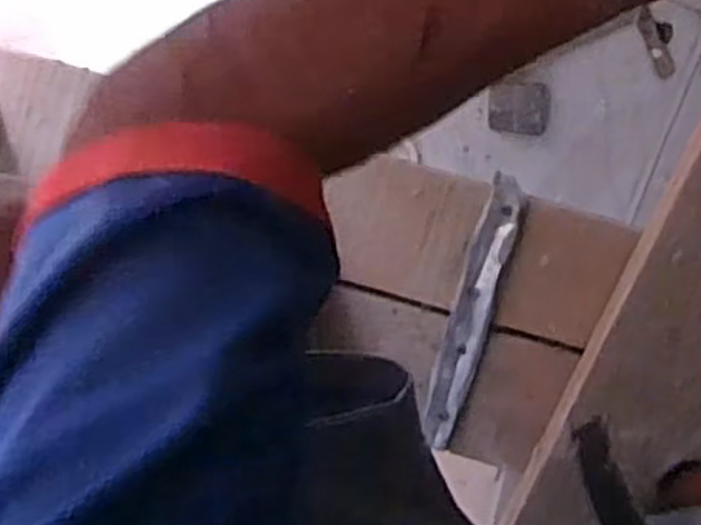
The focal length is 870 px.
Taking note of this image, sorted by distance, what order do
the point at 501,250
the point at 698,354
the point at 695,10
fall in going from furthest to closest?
1. the point at 695,10
2. the point at 501,250
3. the point at 698,354

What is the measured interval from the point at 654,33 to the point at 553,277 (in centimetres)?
83.7

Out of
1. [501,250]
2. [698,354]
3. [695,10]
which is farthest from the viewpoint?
[695,10]

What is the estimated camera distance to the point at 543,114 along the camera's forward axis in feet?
4.664

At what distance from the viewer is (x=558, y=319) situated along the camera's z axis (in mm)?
748

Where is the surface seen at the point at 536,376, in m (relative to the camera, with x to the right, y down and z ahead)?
(0.164, 0.100, 0.757)

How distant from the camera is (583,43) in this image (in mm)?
1358

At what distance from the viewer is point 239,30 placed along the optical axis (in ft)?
0.950

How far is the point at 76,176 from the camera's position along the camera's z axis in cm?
29.4

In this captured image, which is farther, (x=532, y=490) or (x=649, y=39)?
(x=649, y=39)

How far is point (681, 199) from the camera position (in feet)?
2.102

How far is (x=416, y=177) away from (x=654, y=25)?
2.825ft

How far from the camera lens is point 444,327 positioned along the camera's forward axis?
76.8 centimetres

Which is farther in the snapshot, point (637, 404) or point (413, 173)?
point (413, 173)

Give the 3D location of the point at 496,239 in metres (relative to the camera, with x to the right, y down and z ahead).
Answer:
(0.125, -0.019, 0.736)

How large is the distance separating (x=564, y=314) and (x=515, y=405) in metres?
0.091

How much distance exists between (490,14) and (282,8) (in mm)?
68

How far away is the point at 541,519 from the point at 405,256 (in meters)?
0.244

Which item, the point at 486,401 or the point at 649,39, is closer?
the point at 486,401

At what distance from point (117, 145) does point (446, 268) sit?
49.0 cm

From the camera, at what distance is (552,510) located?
0.675 m

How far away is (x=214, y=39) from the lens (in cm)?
29.2

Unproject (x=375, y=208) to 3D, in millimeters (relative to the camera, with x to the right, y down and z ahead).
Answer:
(22, -46, 748)
